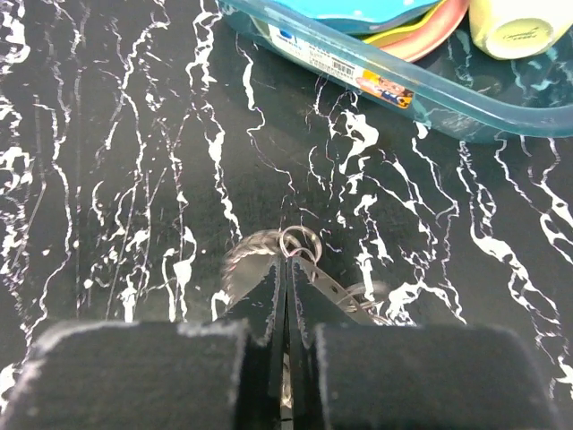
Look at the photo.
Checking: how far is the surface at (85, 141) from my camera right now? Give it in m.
around 0.316 metres
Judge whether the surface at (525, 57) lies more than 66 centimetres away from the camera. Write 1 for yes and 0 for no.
0
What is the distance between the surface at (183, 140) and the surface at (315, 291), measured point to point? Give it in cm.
around 24.8 centimetres
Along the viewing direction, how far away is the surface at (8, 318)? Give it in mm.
around 281 millimetres
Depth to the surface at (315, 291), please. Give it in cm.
around 10.2 centimetres
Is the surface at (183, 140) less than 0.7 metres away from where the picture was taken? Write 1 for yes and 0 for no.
1
